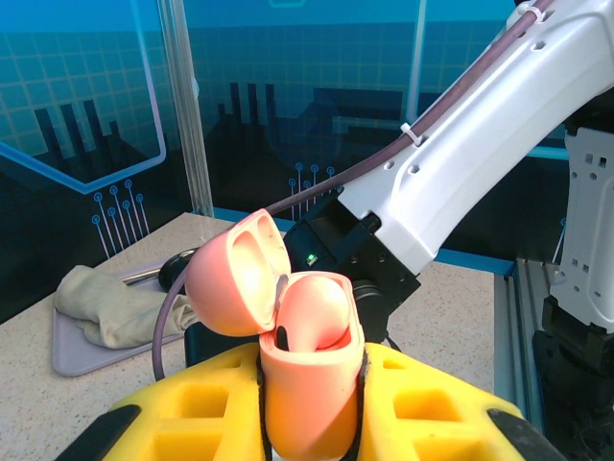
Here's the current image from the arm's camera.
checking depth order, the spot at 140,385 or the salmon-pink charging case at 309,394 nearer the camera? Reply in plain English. From the camera's viewpoint, the closer of the spot at 140,385 and the salmon-pink charging case at 309,394 is the salmon-pink charging case at 309,394.
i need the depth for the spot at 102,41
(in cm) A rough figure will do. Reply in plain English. The depth of the spot at 102,41 is 66 cm.
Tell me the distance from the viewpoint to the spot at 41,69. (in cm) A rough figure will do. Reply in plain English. Looking through the camera, the spot at 41,69 is about 58 cm away.
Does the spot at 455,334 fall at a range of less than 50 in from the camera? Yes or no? Yes
